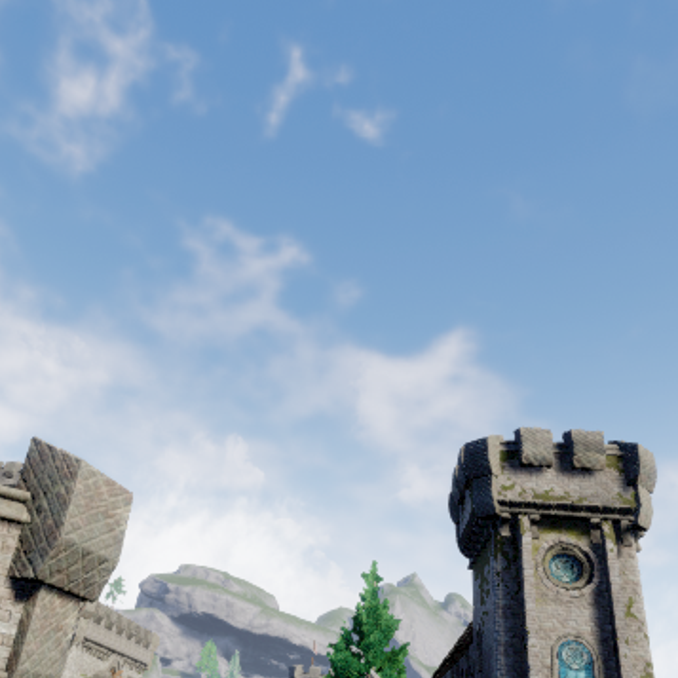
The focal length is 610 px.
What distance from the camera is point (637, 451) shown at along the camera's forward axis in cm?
2867

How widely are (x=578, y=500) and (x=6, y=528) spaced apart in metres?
25.5

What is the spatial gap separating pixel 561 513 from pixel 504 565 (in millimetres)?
3388

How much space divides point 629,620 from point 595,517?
4343mm

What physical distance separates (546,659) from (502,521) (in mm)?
5935

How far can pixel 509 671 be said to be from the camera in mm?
24107

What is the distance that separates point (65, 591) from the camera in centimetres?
787

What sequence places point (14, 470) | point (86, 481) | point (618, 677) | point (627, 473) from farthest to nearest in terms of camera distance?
point (14, 470)
point (627, 473)
point (618, 677)
point (86, 481)

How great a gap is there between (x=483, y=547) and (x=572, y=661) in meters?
6.11

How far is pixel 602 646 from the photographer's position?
2454 centimetres

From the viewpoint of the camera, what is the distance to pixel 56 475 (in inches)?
328

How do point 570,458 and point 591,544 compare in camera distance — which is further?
point 570,458

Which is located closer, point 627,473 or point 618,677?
point 618,677

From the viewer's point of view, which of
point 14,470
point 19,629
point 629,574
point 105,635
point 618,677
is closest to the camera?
point 19,629

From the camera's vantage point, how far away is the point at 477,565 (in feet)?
100

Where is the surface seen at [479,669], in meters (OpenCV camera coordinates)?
(6.54, 15.61, 27.29)

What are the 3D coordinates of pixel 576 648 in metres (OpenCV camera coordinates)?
(9.62, 12.86, 24.57)

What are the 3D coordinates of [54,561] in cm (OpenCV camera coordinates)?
(-395, 311, 759)

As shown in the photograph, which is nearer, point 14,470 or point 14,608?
point 14,608

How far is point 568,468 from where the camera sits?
2876 cm

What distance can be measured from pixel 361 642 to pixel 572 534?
1076 cm

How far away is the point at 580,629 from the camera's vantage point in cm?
2493

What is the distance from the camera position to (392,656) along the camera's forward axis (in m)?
23.8
